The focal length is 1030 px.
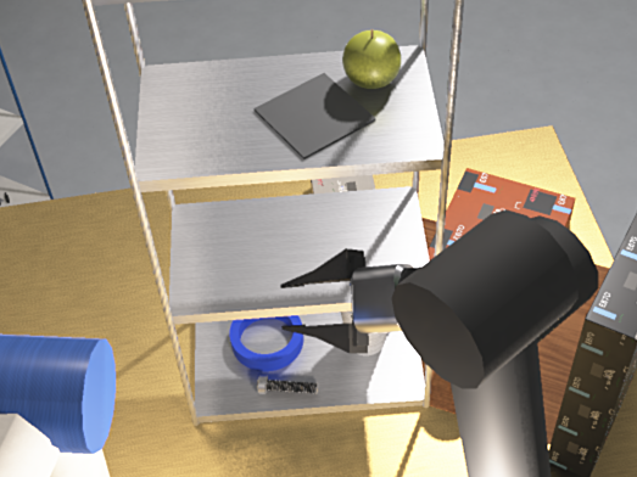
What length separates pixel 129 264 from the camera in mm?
1550

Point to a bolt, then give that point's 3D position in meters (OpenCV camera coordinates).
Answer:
(285, 386), at (-0.044, 0.196, 1.362)

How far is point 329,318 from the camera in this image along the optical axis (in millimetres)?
1451

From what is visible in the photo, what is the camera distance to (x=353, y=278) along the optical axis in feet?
3.364

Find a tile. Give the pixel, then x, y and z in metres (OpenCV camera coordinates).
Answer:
[314, 114], at (-0.004, -0.127, 1.053)

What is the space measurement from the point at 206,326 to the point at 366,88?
518 millimetres

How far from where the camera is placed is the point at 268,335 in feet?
4.712

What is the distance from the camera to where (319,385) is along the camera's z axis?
4.531ft

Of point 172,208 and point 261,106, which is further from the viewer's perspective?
point 172,208

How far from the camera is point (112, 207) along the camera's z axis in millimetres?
1626

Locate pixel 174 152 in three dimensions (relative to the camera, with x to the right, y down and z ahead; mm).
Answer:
(-145, -86, 1031)

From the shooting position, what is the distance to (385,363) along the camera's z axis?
139.9 centimetres

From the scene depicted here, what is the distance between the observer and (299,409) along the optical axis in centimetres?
136.0

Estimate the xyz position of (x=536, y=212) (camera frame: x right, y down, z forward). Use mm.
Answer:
(321, -39, 1513)

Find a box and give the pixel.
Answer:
(618, 332)

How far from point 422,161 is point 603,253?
617mm

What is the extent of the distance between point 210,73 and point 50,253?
0.584 m

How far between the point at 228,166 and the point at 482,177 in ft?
2.113
